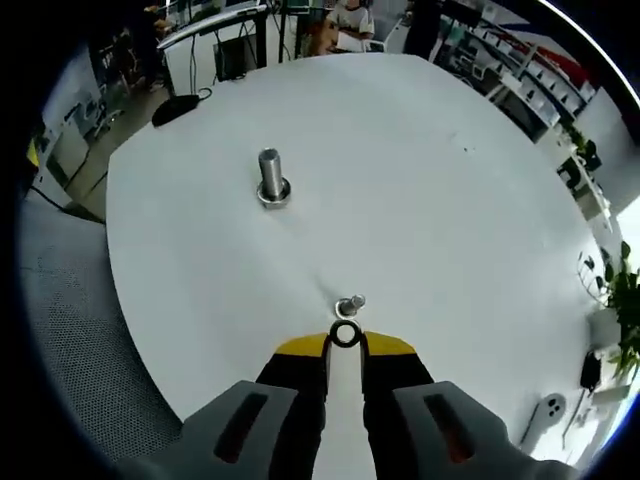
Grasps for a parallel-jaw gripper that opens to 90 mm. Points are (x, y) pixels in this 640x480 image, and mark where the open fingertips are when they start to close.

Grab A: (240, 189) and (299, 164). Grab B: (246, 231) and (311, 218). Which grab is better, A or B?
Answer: A

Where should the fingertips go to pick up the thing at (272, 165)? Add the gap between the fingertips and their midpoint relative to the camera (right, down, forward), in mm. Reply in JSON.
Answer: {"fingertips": [[244, 186], [300, 175]], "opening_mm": 56, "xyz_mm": [-59, -58, 190]}

